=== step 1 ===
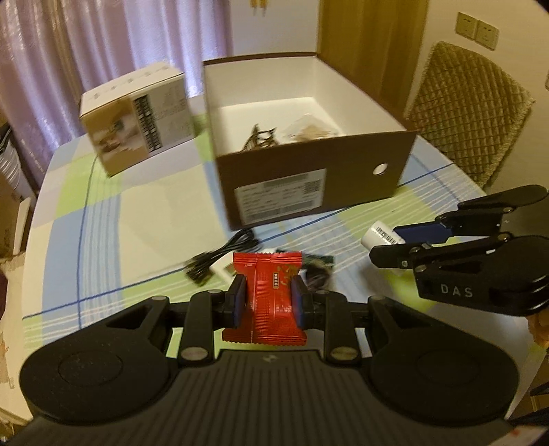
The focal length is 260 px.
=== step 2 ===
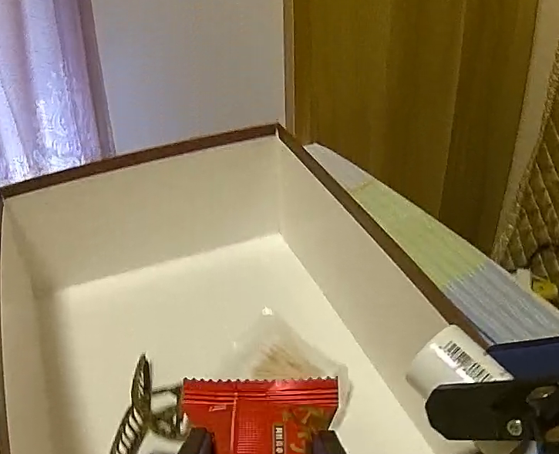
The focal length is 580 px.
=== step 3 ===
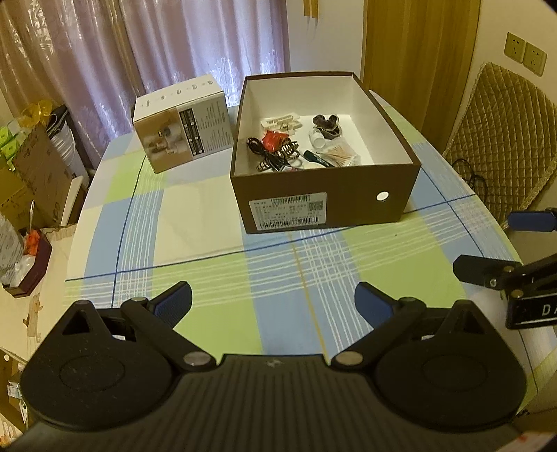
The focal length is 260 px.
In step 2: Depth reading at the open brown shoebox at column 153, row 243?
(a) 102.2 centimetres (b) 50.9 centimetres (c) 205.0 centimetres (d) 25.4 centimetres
(b)
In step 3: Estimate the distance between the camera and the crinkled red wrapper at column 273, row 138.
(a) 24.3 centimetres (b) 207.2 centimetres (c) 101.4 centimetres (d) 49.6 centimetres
(d)
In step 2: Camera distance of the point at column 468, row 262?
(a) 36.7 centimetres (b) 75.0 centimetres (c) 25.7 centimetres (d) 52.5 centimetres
(d)
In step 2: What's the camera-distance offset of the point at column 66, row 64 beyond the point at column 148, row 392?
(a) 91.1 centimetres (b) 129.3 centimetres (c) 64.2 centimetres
(a)
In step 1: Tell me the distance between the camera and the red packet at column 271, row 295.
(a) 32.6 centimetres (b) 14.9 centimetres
(b)
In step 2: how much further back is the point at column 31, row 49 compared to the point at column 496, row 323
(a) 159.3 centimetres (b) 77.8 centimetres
(b)
